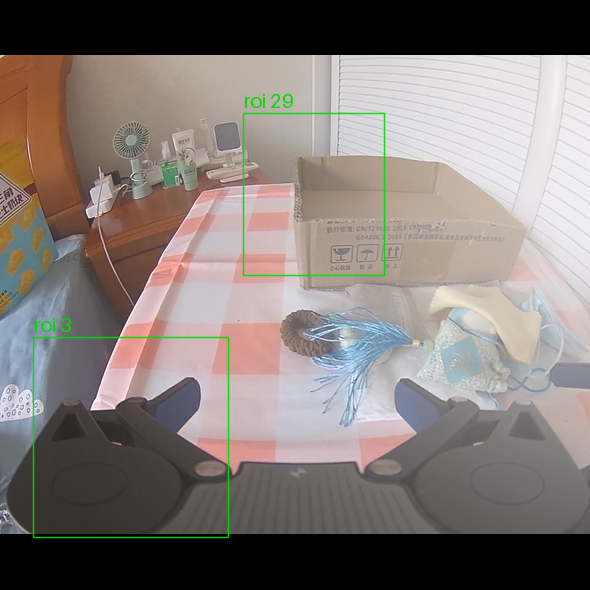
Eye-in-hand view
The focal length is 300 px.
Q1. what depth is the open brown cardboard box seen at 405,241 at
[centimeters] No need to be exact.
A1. 26 cm

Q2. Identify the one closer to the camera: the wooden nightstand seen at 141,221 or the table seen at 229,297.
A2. the table

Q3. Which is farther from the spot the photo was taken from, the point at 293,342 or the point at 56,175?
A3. the point at 56,175

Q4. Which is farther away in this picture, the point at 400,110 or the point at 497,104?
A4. the point at 400,110

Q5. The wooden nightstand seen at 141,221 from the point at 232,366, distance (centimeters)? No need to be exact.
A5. 50 cm

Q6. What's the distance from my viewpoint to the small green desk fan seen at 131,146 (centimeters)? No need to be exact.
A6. 61 cm

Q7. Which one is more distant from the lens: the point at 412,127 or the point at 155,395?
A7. the point at 412,127

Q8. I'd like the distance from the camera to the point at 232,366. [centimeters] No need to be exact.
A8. 23 cm

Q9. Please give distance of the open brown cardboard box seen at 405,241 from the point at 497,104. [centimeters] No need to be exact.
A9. 47 cm

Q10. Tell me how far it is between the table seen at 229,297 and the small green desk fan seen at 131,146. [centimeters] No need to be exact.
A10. 62 cm

